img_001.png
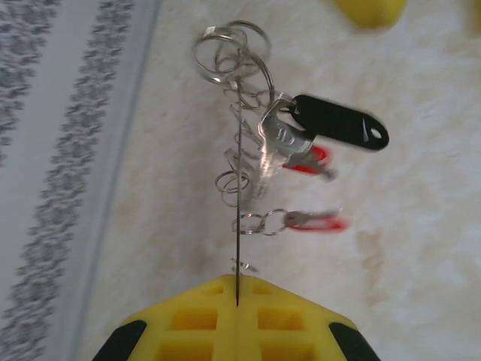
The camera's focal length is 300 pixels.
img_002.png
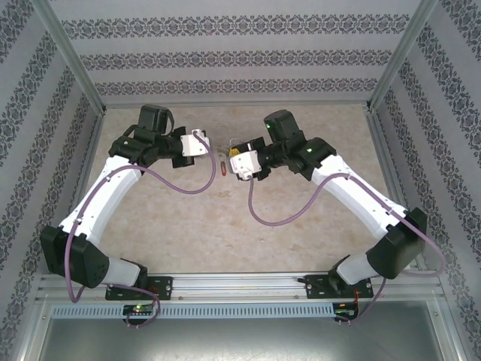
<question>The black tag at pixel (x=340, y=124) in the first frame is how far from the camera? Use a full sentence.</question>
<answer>The black tag at pixel (x=340, y=124) in the first frame is at a depth of 129mm.</answer>
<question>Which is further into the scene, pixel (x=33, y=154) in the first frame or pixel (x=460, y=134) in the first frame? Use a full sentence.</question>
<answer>In terms of distance to the camera, between pixel (x=33, y=154) in the first frame and pixel (x=460, y=134) in the first frame the larger belongs to pixel (x=33, y=154) in the first frame.</answer>
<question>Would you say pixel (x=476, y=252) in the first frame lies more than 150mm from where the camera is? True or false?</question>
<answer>true</answer>
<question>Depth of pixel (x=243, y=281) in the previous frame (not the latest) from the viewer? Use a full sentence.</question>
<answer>In camera coordinates, pixel (x=243, y=281) in the previous frame (not the latest) has a depth of 85mm.</answer>
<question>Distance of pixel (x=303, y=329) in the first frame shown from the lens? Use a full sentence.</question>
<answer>From the lens, pixel (x=303, y=329) in the first frame shown is about 67mm away.</answer>
